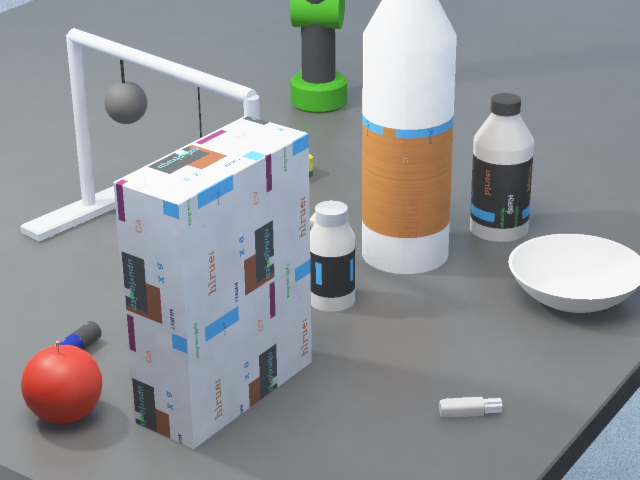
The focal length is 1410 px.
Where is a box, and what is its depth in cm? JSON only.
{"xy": [215, 276], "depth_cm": 110.2}
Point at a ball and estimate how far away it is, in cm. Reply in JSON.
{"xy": [125, 102], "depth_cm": 139.1}
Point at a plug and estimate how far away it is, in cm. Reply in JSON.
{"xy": [469, 407], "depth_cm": 117.4}
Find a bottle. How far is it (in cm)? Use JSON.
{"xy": [502, 173], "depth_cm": 142.2}
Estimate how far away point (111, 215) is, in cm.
151.9
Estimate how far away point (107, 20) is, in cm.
209.0
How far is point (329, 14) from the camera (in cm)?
170.9
